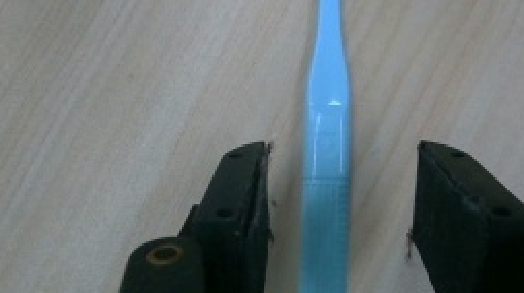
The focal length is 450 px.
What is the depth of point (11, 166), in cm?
12.1
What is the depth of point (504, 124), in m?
0.130
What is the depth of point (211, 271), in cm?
7.0
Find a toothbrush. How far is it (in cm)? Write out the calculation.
Location: (324, 182)
Edge pixels: (304, 145), (350, 147)
Span in pixels = sqrt((350 - 304)^2 + (147 - 145)^2) = 46 px
Physical span ≈ 1.2 cm
Distance from the camera = focal length * physical span / span in pixels = 450 * 1.2 / 46 = 11.7 cm
